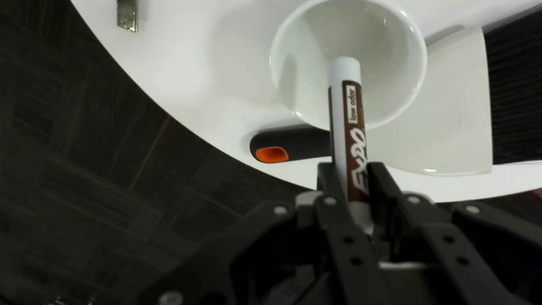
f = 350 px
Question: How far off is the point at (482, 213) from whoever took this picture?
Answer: The depth is 11.4 cm.

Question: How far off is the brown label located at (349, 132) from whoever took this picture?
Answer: The camera is 16.6 cm from the brown label located at (349, 132).

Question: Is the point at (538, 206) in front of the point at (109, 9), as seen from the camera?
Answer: no

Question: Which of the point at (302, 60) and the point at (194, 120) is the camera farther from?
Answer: I think the point at (194, 120).

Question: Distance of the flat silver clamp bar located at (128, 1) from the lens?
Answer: The camera is 29.3 cm from the flat silver clamp bar located at (128, 1).

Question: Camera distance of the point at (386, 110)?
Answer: The depth is 23.0 cm.

